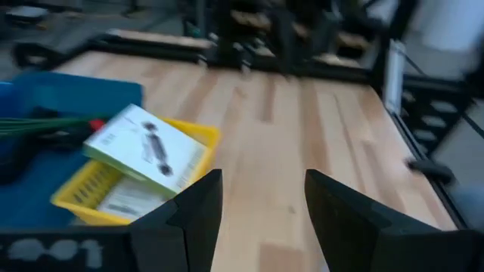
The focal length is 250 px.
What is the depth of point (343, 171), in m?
0.35
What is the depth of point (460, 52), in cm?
315.6
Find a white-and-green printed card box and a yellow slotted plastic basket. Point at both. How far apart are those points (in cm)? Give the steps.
White-and-green printed card box: pixel (137, 143), depth ≈ 27.0 cm
Yellow slotted plastic basket: pixel (79, 196), depth ≈ 23.3 cm
Gap in the image plane ≈ 6.3 cm
Depth gap = 27.0 - 23.3 = 3.7 cm
Total distance = √(gap in the image plane² + depth gap²) = √(6.3² + 3.7²) = 7.3 cm
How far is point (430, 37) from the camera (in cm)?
319.9
